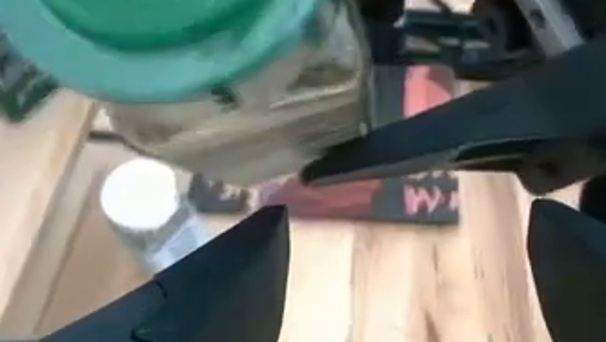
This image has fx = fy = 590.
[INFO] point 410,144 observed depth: 0.13 m.
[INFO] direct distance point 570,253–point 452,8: 0.52 m.
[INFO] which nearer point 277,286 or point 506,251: Point 277,286.
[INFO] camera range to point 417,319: 0.43 m.
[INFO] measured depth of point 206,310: 0.07 m.
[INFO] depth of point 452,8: 0.57 m.
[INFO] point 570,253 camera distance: 0.09 m.
